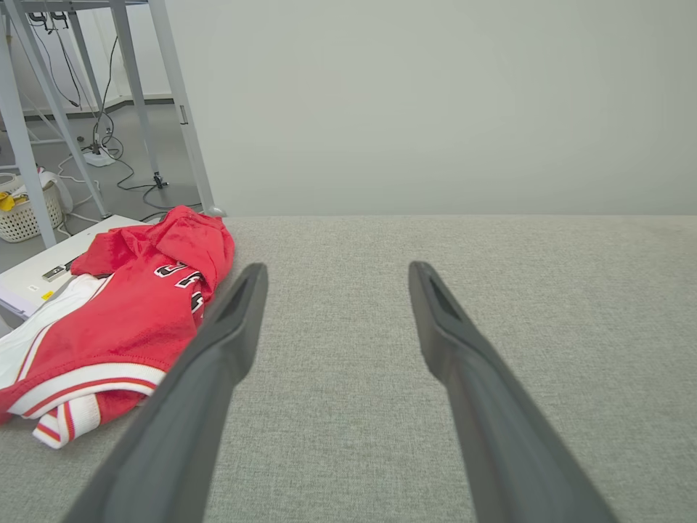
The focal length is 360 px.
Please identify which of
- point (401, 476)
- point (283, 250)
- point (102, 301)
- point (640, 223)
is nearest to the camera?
point (401, 476)

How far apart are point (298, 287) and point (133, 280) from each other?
0.141 meters

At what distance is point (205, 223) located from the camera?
326 mm

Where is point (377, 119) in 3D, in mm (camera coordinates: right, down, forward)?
(48, -231, 572)

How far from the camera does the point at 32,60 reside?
2.936 ft

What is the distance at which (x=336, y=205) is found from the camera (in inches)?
26.52

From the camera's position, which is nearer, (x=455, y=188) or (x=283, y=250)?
(x=283, y=250)

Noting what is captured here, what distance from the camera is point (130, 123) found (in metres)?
2.139

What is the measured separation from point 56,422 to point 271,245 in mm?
236

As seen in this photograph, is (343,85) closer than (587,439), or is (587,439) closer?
(587,439)

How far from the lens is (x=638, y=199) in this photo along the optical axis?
0.605 meters

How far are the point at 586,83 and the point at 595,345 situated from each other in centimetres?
43.3

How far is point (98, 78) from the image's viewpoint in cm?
221.0

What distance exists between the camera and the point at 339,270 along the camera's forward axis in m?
0.339

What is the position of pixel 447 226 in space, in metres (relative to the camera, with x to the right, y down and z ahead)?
(0.113, -0.041, 0.412)

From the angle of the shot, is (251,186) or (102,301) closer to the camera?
(102,301)

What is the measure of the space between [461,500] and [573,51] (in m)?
0.573

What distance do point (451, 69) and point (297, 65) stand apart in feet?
0.764

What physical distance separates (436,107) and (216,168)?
1.326 ft

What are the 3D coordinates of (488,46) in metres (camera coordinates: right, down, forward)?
(0.198, -0.304, 0.497)

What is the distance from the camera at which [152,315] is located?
0.235 m

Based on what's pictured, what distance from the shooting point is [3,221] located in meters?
0.955

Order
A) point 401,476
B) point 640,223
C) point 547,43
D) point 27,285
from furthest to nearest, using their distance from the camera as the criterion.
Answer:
point 27,285
point 547,43
point 640,223
point 401,476
